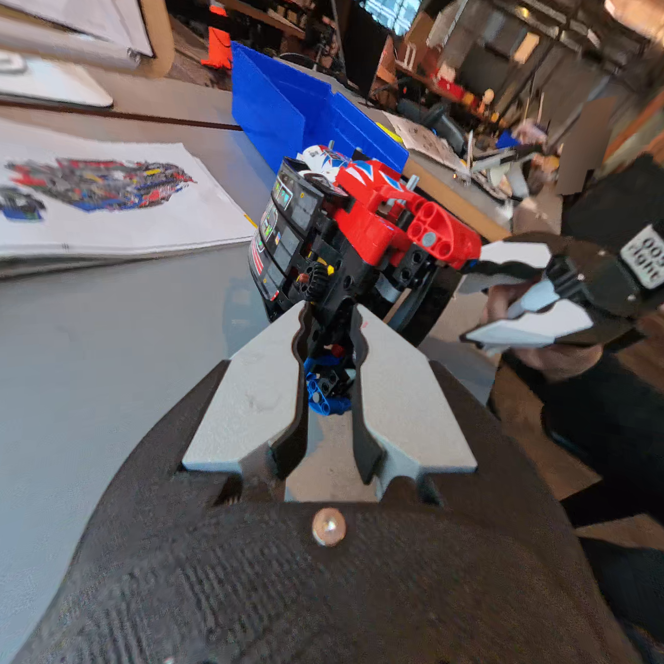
| pixel (x=645, y=98) depth value | 418.9 centimeters |
| pixel (x=602, y=210) z-depth | 105.4 centimeters |
| Euclidean distance pixel (x=200, y=127) to pixel (x=658, y=652) | 70.4 centimeters |
| pixel (x=655, y=150) range from camera | 244.3 centimeters |
